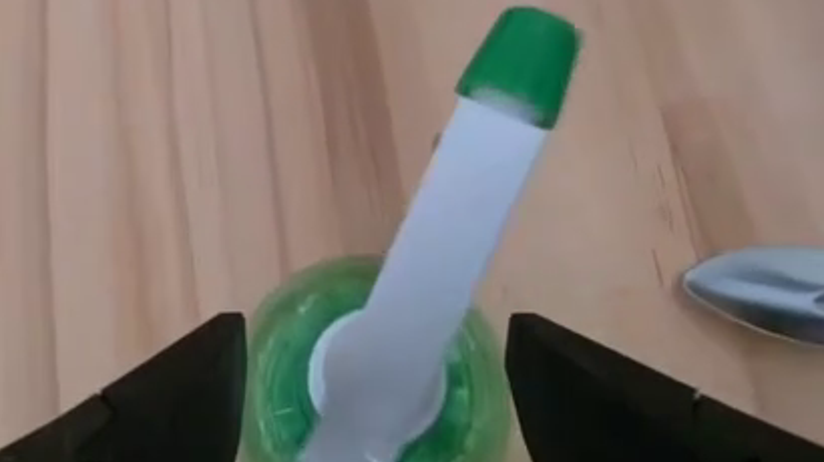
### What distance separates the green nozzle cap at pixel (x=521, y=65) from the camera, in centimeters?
9 centimeters

